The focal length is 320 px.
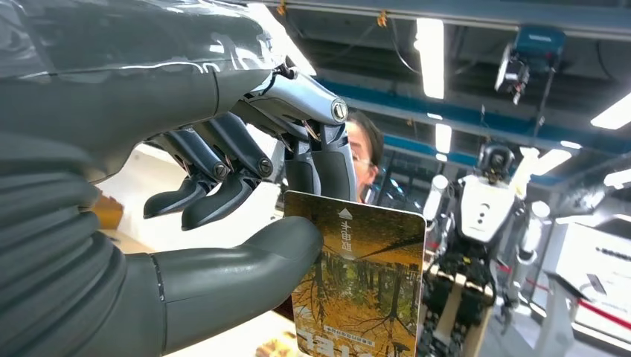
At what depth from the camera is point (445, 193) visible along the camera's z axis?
5.805 feet
